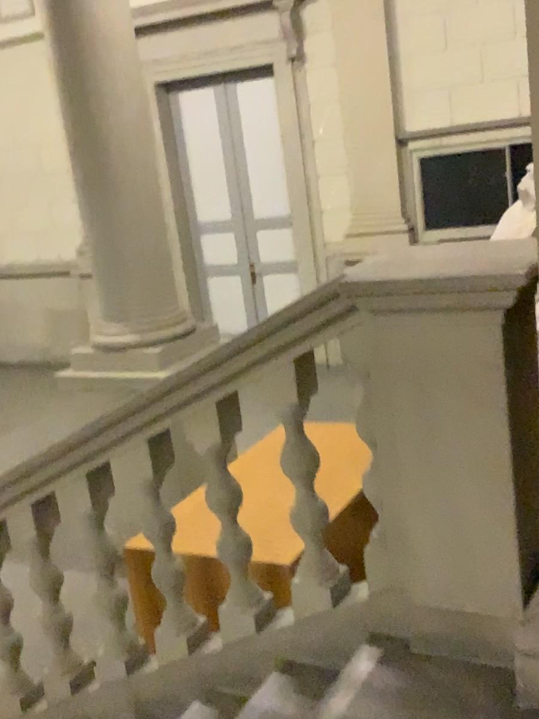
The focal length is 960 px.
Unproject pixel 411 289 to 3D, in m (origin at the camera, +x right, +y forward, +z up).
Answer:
(0.33, 2.25, 0.16)

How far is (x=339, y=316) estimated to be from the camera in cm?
241

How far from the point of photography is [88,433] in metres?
2.98

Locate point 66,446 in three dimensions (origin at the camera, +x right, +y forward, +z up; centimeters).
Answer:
(-64, 301, -27)

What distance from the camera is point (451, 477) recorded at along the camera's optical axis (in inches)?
92.2

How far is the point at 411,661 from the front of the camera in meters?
2.52

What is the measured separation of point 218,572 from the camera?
371 centimetres

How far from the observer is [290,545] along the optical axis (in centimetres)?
386

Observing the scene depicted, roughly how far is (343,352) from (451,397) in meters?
0.31

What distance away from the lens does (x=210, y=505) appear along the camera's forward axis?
2841 mm

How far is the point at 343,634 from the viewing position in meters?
2.70

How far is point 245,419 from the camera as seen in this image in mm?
2699

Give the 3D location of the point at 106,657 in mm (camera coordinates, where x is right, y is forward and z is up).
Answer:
(-605, 3524, -1106)
